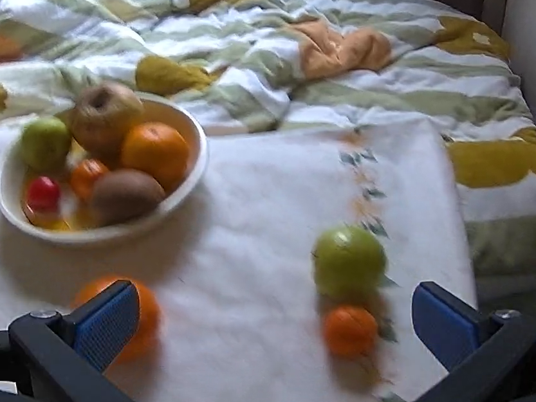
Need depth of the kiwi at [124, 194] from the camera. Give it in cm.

35.1 cm

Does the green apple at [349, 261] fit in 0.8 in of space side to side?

No

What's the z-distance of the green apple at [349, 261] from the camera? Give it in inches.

12.5 in

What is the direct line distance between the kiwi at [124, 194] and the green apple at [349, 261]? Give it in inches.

6.8 in

